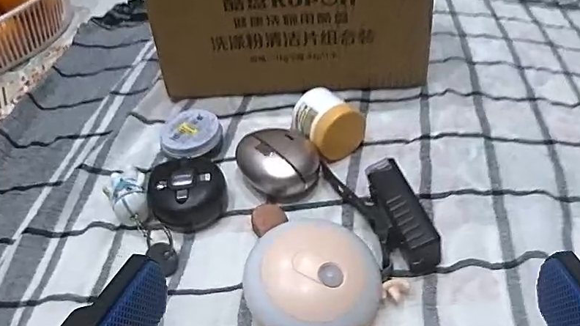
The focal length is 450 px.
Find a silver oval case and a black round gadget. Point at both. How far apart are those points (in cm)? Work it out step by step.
Silver oval case: at (278, 165), depth ~ 28.6 cm
Black round gadget: at (187, 195), depth ~ 26.8 cm
Difference across the image ~ 5.9 cm
Depth difference = 28.6 - 26.8 = 1.8 cm
Total distance = sqrt(difference across the image**2 + depth difference**2) = sqrt(5.9**2 + 1.8**2) = 6.2 cm
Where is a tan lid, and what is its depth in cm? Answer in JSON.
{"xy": [333, 124], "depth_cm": 30.6}
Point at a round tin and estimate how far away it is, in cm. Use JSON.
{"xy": [192, 134], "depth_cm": 32.6}
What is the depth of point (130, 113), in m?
0.355
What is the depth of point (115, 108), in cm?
38.5
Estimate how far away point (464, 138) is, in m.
0.341
